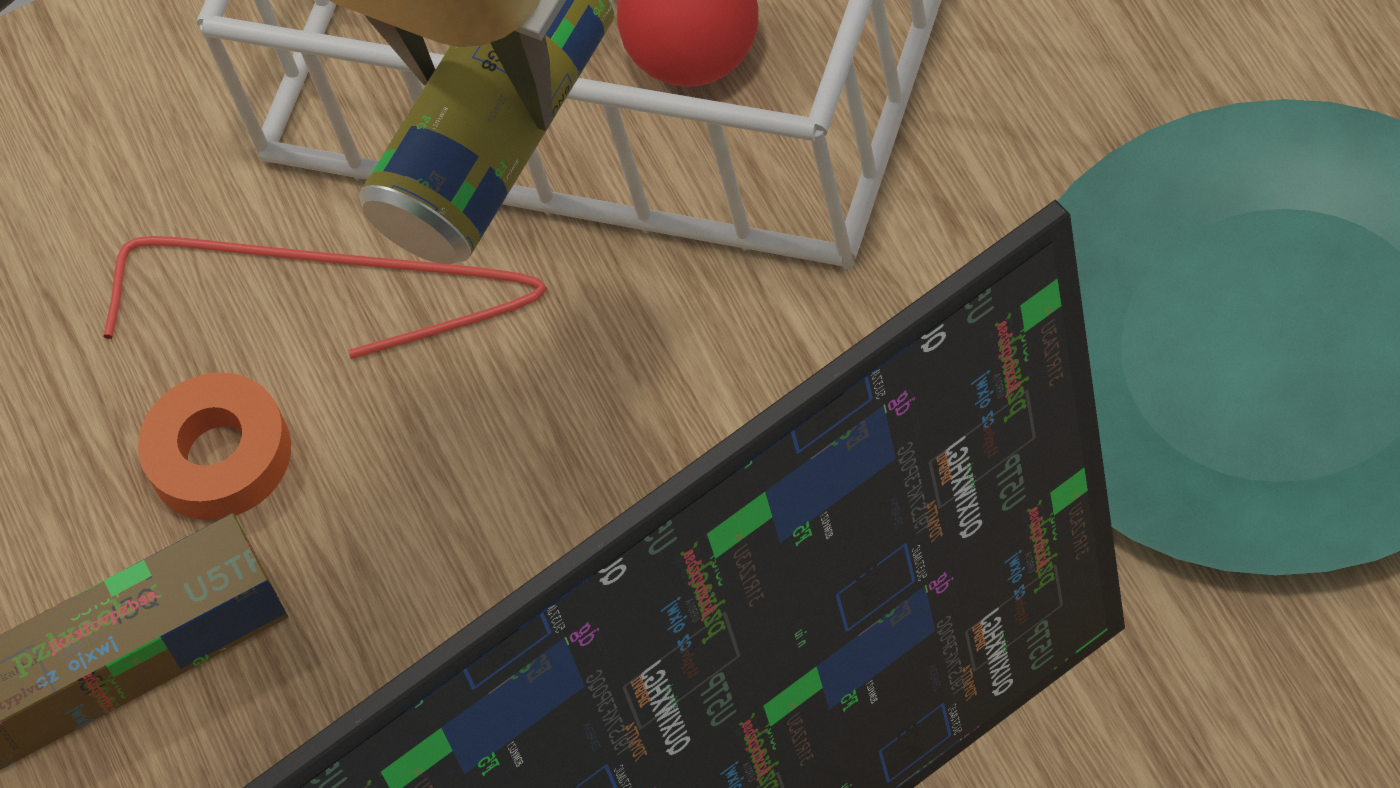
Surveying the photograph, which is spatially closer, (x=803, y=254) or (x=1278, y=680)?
(x=1278, y=680)

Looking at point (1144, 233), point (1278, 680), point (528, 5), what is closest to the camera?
point (528, 5)

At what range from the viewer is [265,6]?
73.59 inches

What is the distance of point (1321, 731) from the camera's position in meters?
1.67

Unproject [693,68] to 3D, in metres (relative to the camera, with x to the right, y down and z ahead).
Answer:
(-0.003, -0.159, 1.855)

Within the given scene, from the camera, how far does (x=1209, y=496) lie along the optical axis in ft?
5.66

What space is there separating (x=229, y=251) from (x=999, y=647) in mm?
549

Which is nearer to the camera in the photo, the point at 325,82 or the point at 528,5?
the point at 528,5

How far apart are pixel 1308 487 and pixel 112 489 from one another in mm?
570

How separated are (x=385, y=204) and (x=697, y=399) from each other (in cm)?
28.6

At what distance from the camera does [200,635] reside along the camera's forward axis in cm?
175.3

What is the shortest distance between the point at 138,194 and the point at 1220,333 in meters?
0.55

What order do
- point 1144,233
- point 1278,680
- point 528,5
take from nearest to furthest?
point 528,5
point 1278,680
point 1144,233

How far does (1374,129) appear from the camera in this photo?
70.90 inches

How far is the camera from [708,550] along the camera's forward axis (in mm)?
1299

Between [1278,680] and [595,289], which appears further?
[595,289]

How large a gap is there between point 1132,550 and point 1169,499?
1.13 inches

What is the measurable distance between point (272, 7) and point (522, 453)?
309mm

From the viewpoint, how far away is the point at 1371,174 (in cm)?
179.4

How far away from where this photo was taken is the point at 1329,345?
175.9 cm

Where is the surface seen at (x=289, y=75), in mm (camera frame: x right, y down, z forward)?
(-208, -161, 1919)

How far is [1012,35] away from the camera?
1879 mm

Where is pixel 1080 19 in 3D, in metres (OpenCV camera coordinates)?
(0.188, -0.185, 1.878)
